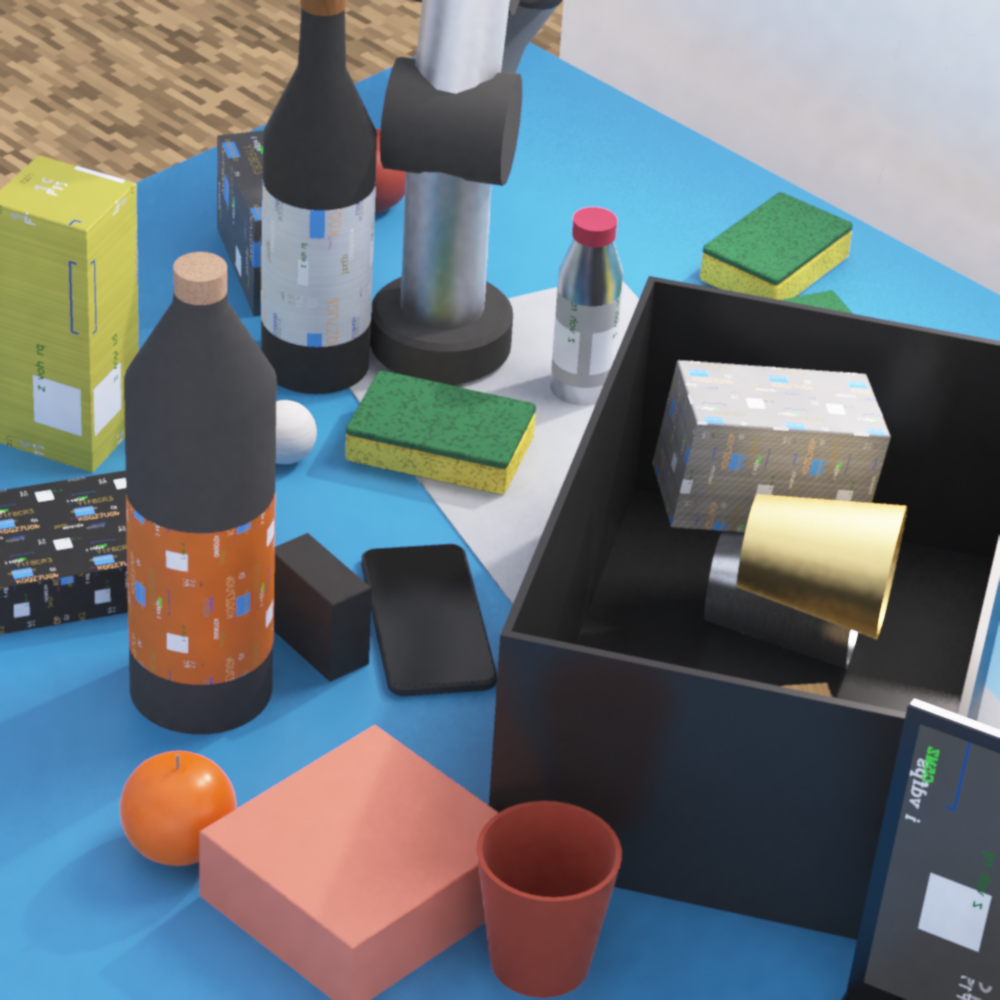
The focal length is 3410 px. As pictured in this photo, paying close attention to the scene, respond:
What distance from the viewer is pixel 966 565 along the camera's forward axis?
2238 mm

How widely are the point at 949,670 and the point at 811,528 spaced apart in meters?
0.178

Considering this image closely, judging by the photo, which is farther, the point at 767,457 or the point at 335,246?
the point at 335,246

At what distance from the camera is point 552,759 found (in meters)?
1.937

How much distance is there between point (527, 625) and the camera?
1.949m

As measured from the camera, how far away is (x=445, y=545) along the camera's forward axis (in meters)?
2.220

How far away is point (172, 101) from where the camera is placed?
4177mm

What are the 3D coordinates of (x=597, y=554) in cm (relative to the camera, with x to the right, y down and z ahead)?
(6.2, 3.5, 217.1)

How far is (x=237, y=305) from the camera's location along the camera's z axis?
2443 millimetres

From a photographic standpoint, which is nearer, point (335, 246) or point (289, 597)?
point (289, 597)

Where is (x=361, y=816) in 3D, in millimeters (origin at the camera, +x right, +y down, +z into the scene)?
(-79, 181, 1947)

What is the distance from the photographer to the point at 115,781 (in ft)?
6.679

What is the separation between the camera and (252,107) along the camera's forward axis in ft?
13.700

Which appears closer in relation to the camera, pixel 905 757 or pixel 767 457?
pixel 905 757

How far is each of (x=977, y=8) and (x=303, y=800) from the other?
3.028 feet

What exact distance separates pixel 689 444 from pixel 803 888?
293 mm

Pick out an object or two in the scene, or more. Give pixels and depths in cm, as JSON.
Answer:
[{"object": "sponge", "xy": [776, 249], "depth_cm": 248.2}]

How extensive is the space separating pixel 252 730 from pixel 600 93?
32.00 inches
